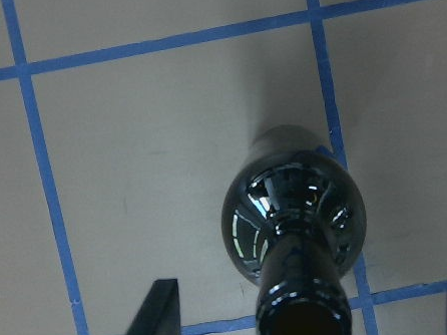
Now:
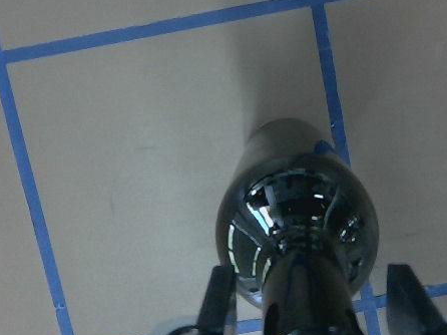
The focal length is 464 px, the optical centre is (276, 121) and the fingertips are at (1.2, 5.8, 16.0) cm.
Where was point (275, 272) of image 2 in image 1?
[272, 253]
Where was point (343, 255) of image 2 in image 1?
[332, 238]
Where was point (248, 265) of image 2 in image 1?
[250, 249]
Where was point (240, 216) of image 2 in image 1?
[242, 206]
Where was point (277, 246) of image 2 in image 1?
[273, 228]
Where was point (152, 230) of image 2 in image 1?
[163, 229]
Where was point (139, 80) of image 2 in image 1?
[152, 90]
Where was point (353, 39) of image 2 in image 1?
[349, 52]
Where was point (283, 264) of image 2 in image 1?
[279, 246]
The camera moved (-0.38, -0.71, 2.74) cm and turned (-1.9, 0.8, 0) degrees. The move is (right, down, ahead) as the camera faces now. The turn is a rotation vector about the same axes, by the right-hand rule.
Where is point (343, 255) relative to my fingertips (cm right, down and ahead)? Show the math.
Match in image 1: (332, 238)
Lens distortion: small
Corrected for the turn = (332, 238) rotated by (1.9, -0.8, 0) degrees = (325, 222)
Shift in y = 222 − 255 = -33 px
Pixels from centre = 222 − 121 = 101 px
Depth = (focal length × move down − pixels from centre × move ahead) / shift = (464 × (-0.71) − 101 × 2.74) / (-33) = (-329.44 − 276.74) / (-33) = -606.18 / (-33) = 18.4 cm
Right of the camera = (x − centre x) × depth / focal length = (343 − 276) × 18.4 / 464 = 2.7 cm
Down from the camera = (y − centre y) × depth / focal length = (255 − 121) × 18.4 / 464 = 5.3 cm
From the fingertips = (right, down, depth) − fingertips = (2.7, 5.3, 18.4) − (1.2, 5.8, 16.0) = (1.5, -0.5, 2.4) cm
Between the fingers? no
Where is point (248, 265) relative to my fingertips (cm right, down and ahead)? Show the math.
Match in image 1: (250, 249)
Lens distortion: small
Corrected for the turn = (250, 249) rotated by (1.9, -0.8, 0) degrees = (244, 233)
Shift in y = 233 − 265 = -32 px
Pixels from centre = 233 − 121 = 112 px
Depth = (focal length × move down − pixels from centre × move ahead) / shift = (464 × (-0.71) − 112 × 2.74) / (-32) = (-329.44 − 306.88) / (-32) = -636.32 / (-32) = 19.9 cm
Right of the camera = (x − centre x) × depth / focal length = (248 − 276) × 19.9 / 464 = -1.2 cm
Down from the camera = (y − centre y) × depth / focal length = (265 − 121) × 19.9 / 464 = 6.2 cm
From the fingertips = (right, down, depth) − fingertips = (-1.2, 6.2, 19.9) − (1.2, 5.8, 16.0) = (-2.4, 0.4, 3.9) cm
Between the fingers? no
